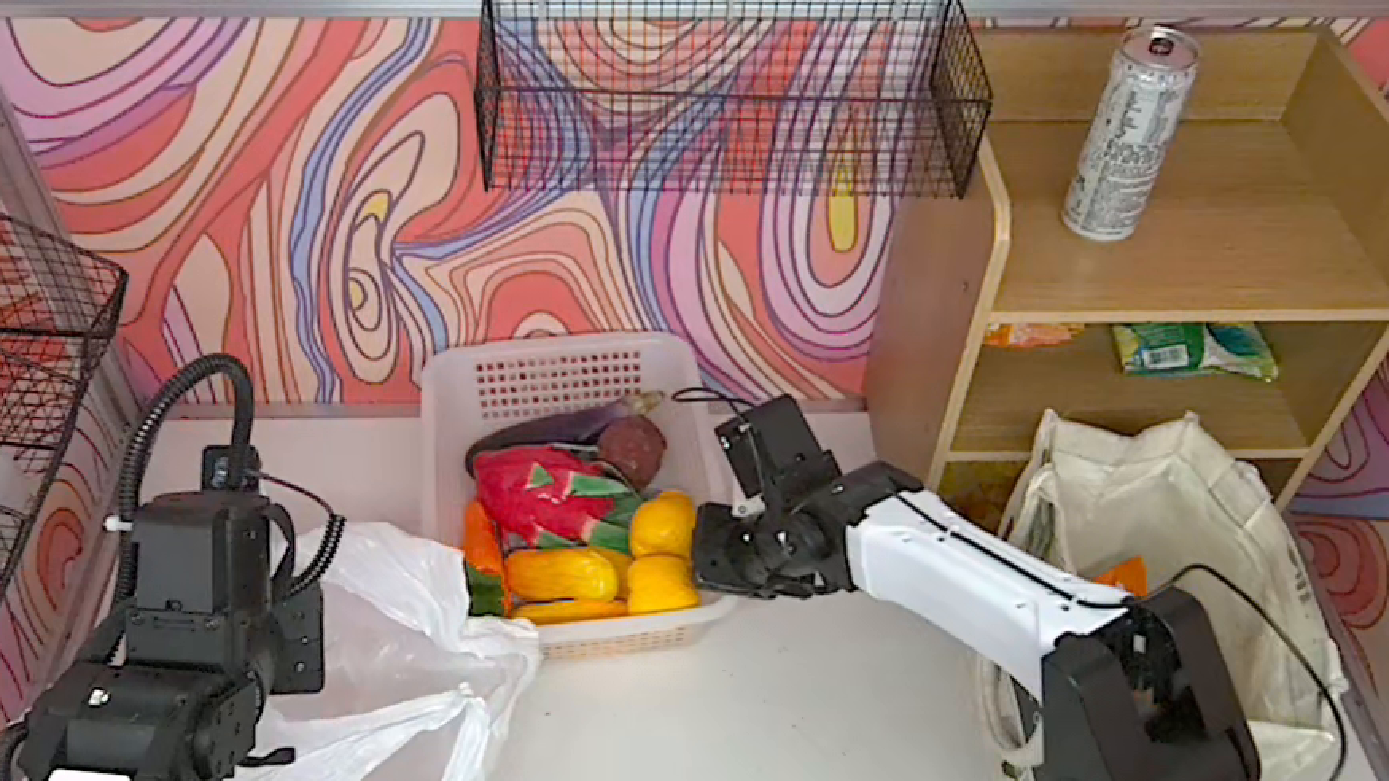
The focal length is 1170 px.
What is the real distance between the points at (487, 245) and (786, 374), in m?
0.36
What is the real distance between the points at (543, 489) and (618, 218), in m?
0.28
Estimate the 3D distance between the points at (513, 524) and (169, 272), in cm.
42.9
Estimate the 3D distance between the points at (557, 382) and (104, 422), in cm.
48.9
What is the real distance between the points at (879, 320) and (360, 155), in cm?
53.7
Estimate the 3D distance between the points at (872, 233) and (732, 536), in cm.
40.1
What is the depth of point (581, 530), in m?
1.07
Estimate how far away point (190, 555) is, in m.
0.56
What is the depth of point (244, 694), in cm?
55.5
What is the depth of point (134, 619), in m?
0.56
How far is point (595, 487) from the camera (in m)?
1.05
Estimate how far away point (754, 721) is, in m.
1.00
